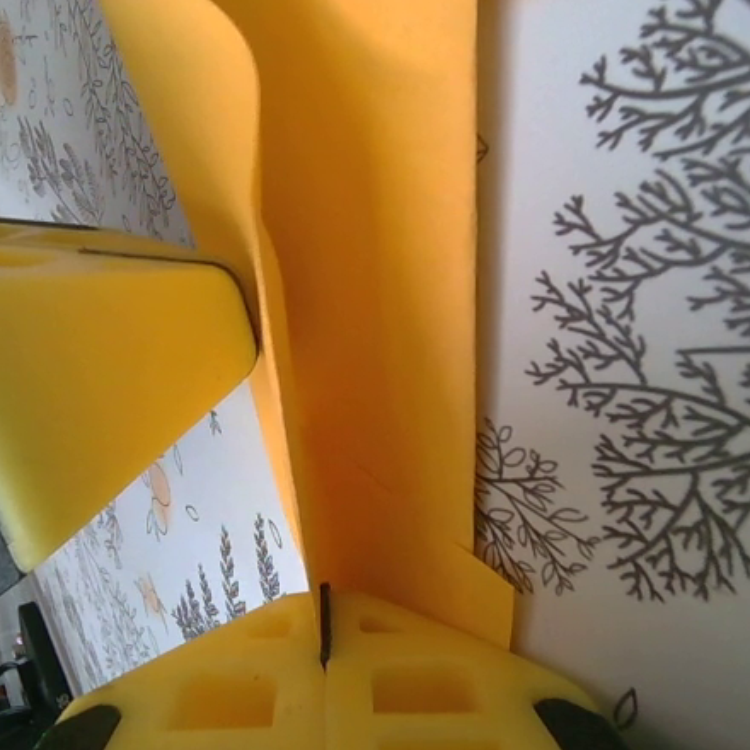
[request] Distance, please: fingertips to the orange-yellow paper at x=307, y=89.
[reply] 7.0cm
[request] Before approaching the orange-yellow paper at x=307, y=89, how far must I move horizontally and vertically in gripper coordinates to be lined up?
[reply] left by 0.2cm, up by 6.9cm
